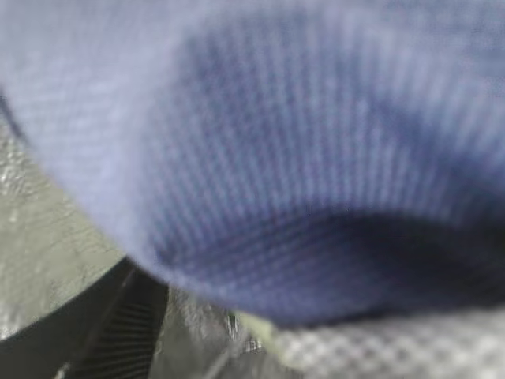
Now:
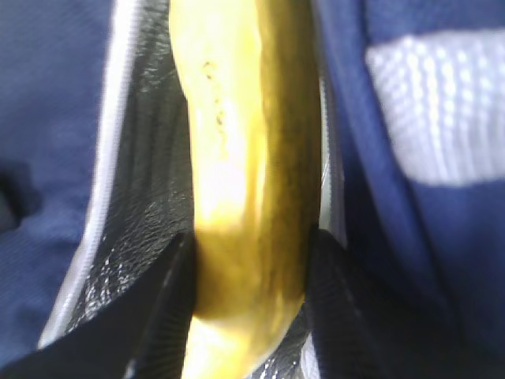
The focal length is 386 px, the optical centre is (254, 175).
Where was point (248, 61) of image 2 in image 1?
out of view
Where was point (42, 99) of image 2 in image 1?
out of view
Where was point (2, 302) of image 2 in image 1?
out of view
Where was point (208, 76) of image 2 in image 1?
out of view
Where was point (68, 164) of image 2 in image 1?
out of view
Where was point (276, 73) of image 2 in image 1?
out of view
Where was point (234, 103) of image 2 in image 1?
out of view
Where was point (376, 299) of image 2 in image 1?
on the gripper
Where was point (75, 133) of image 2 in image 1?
out of view
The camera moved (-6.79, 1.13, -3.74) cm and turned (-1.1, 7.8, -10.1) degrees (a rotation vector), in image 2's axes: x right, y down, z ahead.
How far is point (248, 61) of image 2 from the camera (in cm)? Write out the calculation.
Match in image 1: out of view, so can't triangulate
Depth by eye ~ 8.9 cm
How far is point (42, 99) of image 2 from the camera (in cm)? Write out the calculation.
Match in image 1: out of view, so can't triangulate
Depth by eye ~ 10.9 cm
